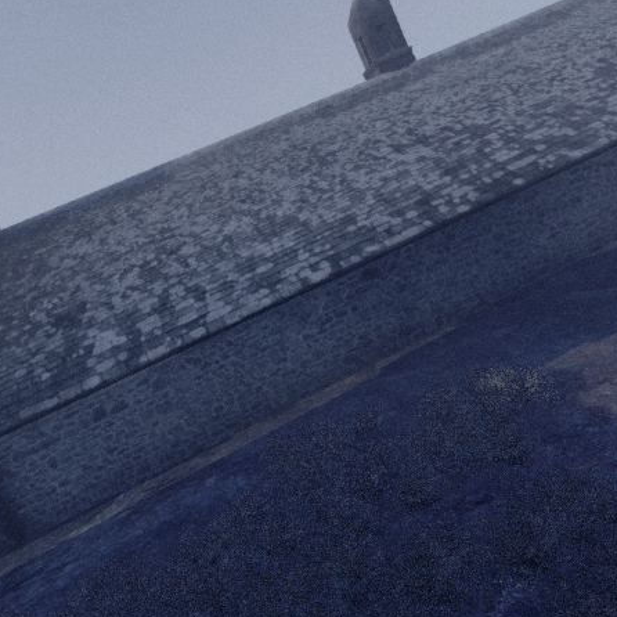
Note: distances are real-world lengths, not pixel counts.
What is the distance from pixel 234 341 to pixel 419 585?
786cm

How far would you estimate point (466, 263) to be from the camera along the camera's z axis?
13.8 m

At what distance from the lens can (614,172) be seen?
48.8ft

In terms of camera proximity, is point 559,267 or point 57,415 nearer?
point 57,415

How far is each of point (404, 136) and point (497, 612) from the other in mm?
14843

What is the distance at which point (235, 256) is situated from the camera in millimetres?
13425

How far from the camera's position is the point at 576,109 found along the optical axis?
52.5 ft

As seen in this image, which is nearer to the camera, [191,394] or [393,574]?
[393,574]

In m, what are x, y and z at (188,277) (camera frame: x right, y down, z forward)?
(-3.71, -0.97, 13.11)

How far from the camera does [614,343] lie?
922 cm

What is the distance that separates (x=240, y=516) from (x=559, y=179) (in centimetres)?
1336

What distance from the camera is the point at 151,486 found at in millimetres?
11213

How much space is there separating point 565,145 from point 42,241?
1800 cm

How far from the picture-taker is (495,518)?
6.24 meters

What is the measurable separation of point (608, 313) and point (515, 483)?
20.6ft

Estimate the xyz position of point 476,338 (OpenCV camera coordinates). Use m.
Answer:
(4.22, 0.71, 12.08)

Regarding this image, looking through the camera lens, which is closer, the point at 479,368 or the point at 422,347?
the point at 479,368

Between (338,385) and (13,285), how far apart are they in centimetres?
1115

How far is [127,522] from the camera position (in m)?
9.88

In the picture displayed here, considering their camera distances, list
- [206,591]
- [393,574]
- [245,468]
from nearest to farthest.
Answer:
1. [393,574]
2. [206,591]
3. [245,468]

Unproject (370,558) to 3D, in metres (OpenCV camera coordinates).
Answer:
(0.73, 3.17, 6.05)

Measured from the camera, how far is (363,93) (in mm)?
18975

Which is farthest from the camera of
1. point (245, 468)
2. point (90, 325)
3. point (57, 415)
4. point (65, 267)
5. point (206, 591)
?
point (65, 267)
